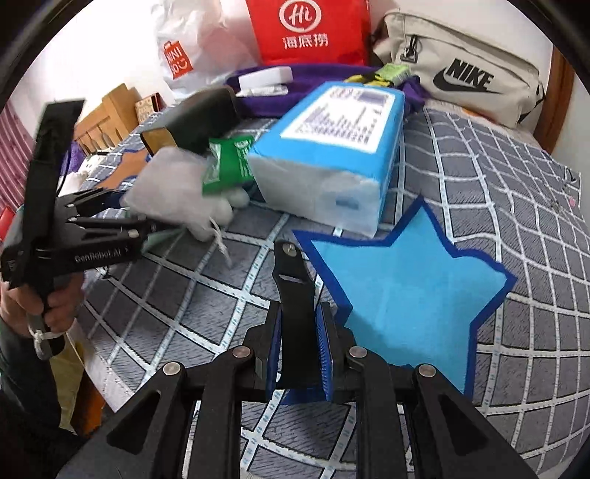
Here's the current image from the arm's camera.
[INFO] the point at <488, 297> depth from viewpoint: 11 centimetres.
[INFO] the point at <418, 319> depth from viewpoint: 11 centimetres.
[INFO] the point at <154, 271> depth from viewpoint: 16 centimetres.
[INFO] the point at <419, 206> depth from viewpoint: 16 centimetres.
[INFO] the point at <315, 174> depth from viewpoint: 13 centimetres.
